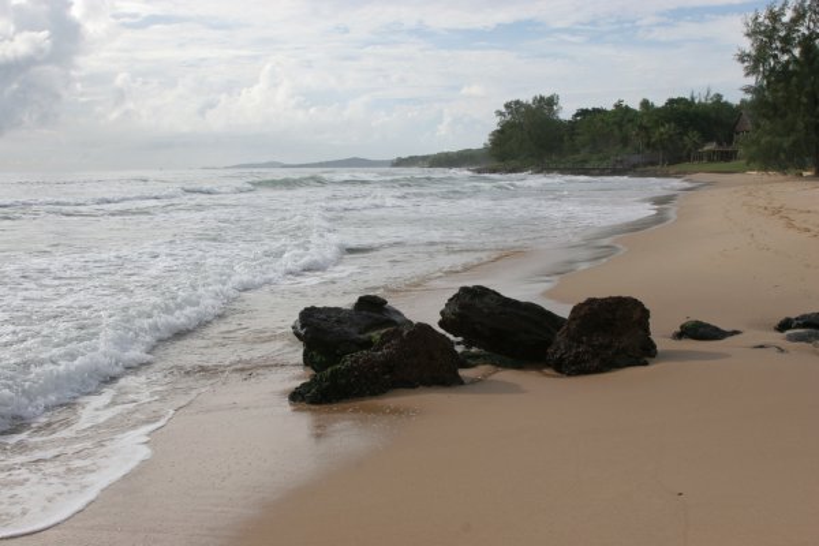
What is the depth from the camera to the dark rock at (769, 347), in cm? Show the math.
Edge pixels: (751, 346), (787, 351)
Actual size across the line of sight ≈ 29.4 cm
Size in the image = √((787 − 751)² + (351 − 346)²) = 36 px
Focal length ≈ 740 px
Distance = focal length × actual size ÷ size in the image = 740 × 29.4 ÷ 36 = 604.3 cm
